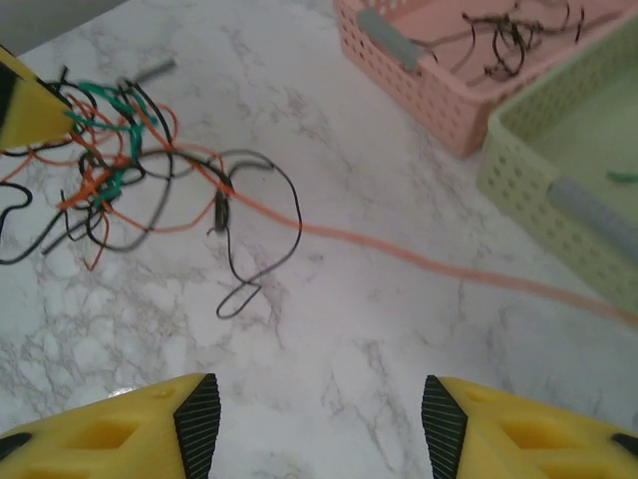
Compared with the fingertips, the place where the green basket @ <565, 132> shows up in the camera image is higher.
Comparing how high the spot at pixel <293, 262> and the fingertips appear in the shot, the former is higher.
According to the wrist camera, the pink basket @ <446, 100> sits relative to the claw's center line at 4 centimetres up.
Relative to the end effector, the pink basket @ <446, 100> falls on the right.
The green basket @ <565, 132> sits 37 centimetres from the gripper's fingertips.
